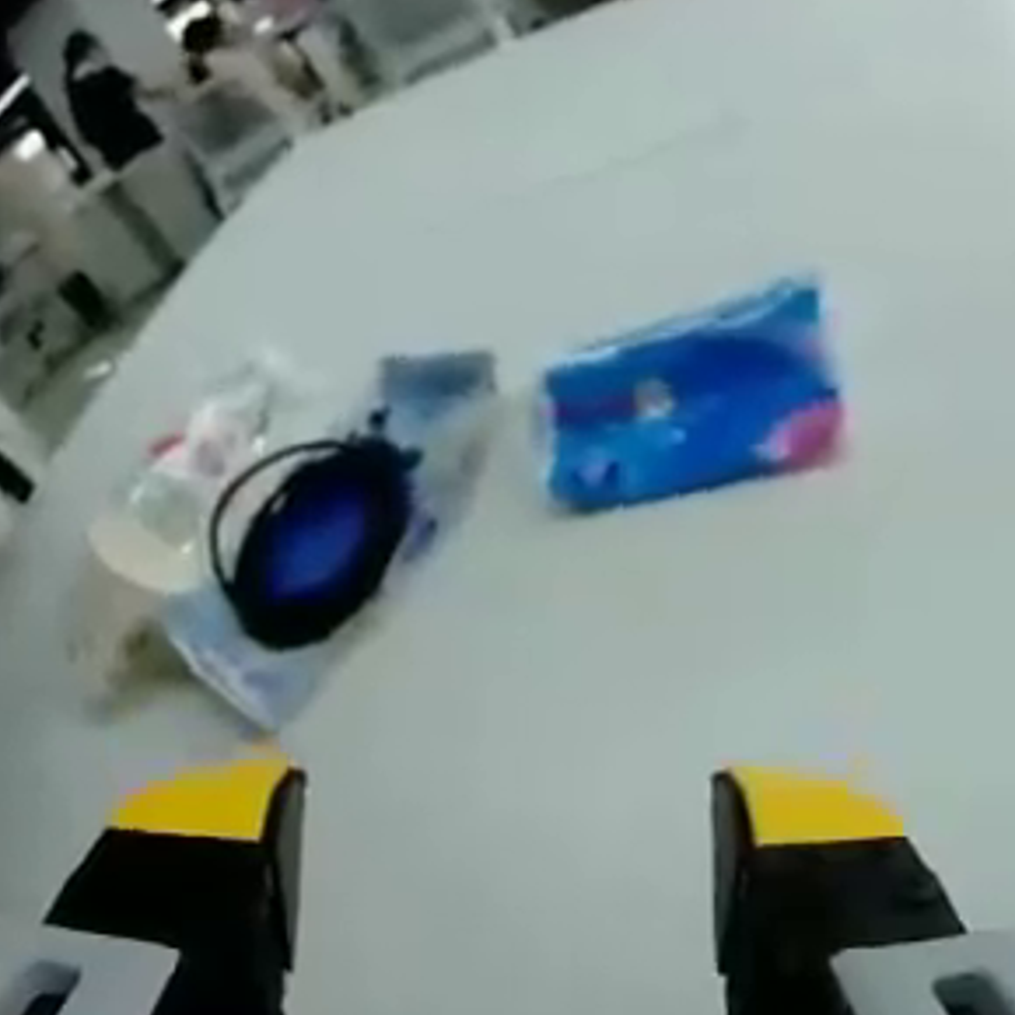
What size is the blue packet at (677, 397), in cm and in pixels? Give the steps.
Real span ≈ 12.4 cm
Opposite edges: (548, 424), (826, 367)
Apparent span = √((826 − 548)² + (424 − 367)²) = 284 px
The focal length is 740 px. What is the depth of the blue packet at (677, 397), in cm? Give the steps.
Depth = focal length × real span / apparent span = 740 × 12.4 / 284 = 32.3 cm
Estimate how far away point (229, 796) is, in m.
0.088
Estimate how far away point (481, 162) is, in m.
0.680
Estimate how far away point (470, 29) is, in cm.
245.4
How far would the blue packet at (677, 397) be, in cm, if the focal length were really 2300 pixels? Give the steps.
Depth = focal length × real span / apparent span = 2300 × 12.4 / 284 = 100.4 cm
